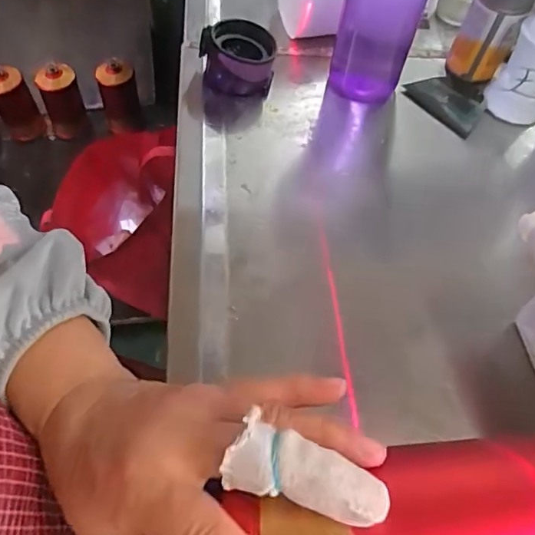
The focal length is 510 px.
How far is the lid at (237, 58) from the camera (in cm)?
51.4
